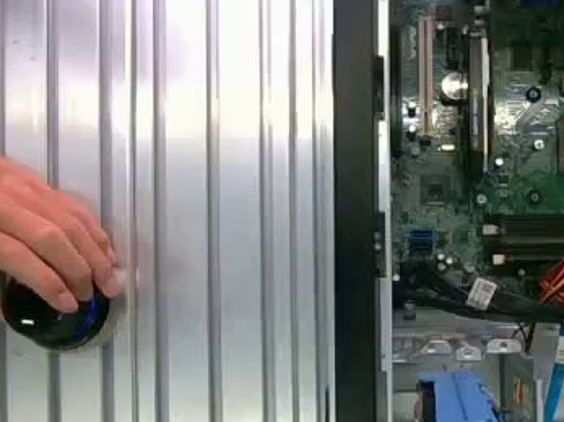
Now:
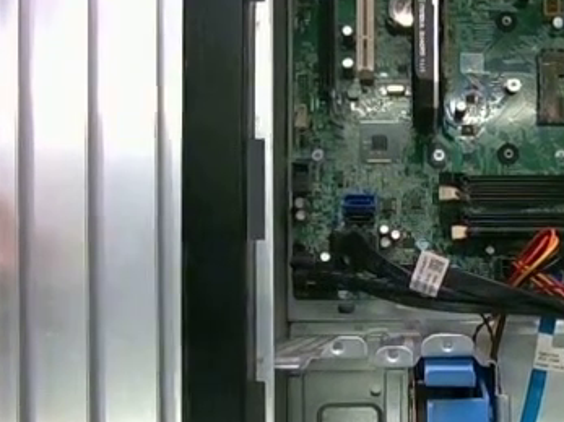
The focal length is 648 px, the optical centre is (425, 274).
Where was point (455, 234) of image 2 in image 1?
[496, 261]
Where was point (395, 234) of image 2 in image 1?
[449, 260]
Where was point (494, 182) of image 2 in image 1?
[524, 220]
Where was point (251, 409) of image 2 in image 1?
[378, 389]
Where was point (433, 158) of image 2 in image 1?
[477, 201]
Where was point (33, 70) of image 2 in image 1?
[164, 131]
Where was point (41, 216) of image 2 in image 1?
[171, 245]
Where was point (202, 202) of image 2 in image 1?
[347, 254]
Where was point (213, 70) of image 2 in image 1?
[354, 168]
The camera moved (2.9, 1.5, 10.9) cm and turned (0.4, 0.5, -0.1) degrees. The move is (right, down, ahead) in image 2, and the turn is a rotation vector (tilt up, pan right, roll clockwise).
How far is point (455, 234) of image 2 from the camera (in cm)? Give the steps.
In image 1: (496, 261)
Lens distortion: small
With the camera's turn undone = (496, 261) rotated by (-0.4, -0.5, 0.1) degrees = (490, 266)
Parallax in x = 490 − 455 = 35 px
Pixels from centre = 490 − 425 = 65 px
Depth = (focal length × move right − pixels from centre × move ahead) ÷ parallax = (648 × 2.9 − 65 × 10.9) ÷ 35 = (1879.2 − 708.5) ÷ 35 = 1170.7 ÷ 35 = 33.4 cm
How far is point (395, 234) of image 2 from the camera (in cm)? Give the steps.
In image 1: (449, 260)
Lens distortion: small
With the camera's turn undone = (449, 260) rotated by (-0.4, -0.5, 0.1) degrees = (443, 265)
Parallax in x = 443 − 395 = 48 px
Pixels from centre = 443 − 425 = 18 px
Depth = (focal length × move right − pixels from centre × move ahead) ÷ parallax = (648 × 2.9 − 18 × 10.9) ÷ 48 = (1879.2 − 196.2) ÷ 48 = 1683 ÷ 48 = 35.1 cm
